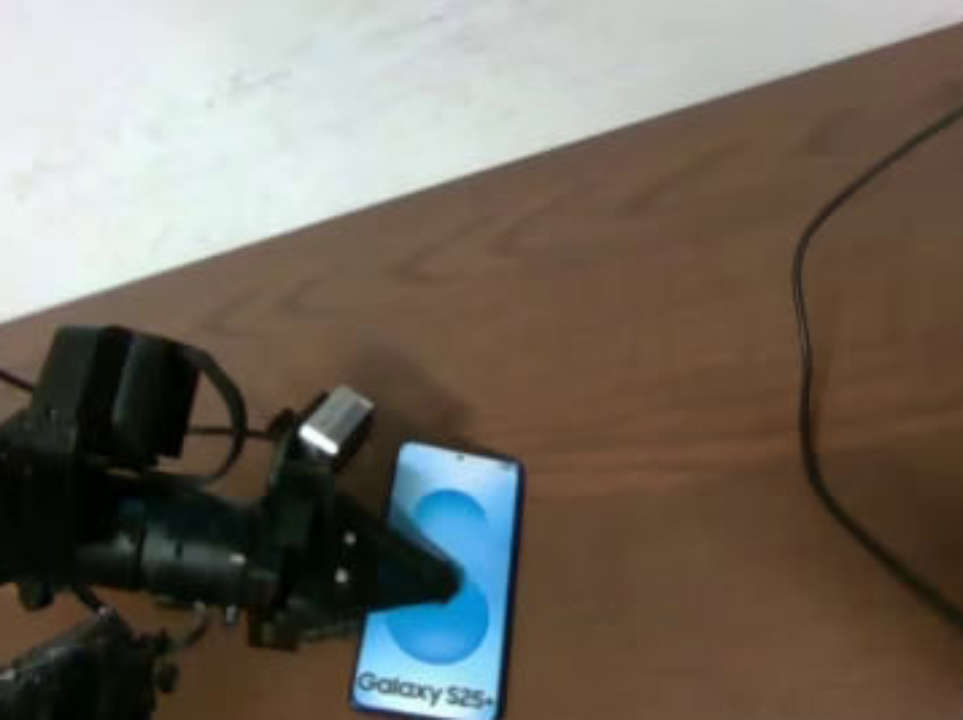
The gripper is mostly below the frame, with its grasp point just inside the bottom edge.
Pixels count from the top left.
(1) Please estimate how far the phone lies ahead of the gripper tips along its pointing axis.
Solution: Approx. 283 mm
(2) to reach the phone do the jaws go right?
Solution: No
